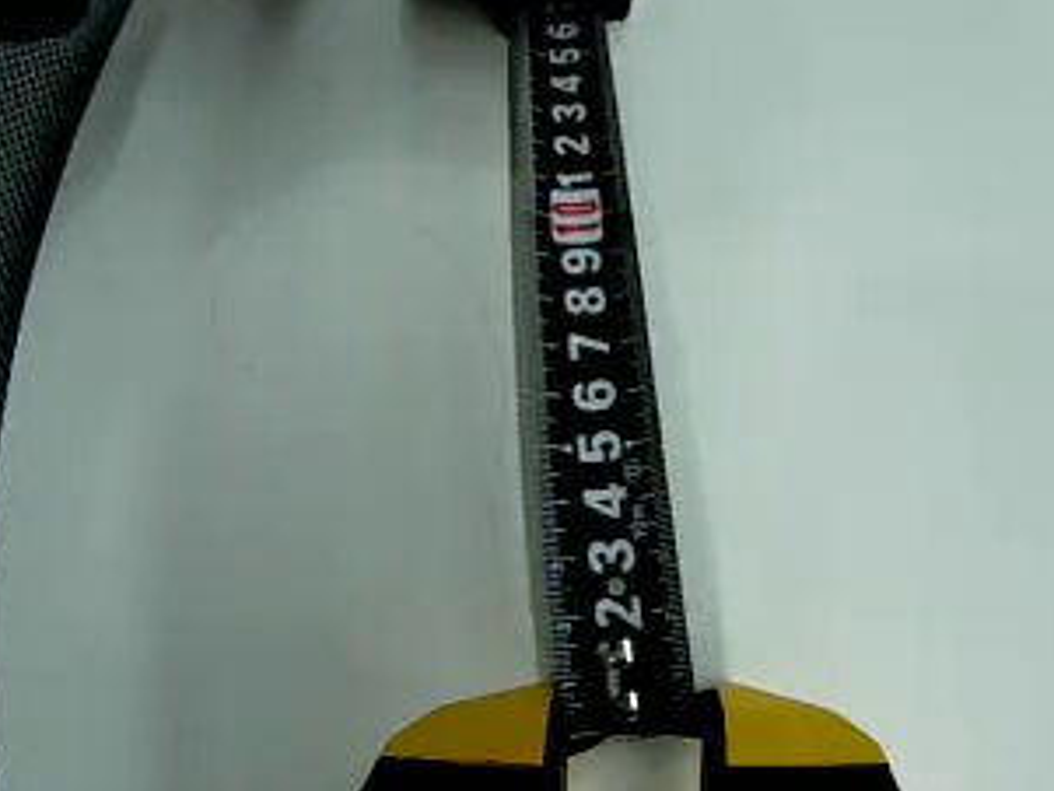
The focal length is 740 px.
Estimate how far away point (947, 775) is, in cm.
11.7
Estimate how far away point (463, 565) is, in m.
0.14
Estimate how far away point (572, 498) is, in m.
0.12
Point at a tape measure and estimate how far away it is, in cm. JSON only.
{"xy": [621, 673], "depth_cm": 10.7}
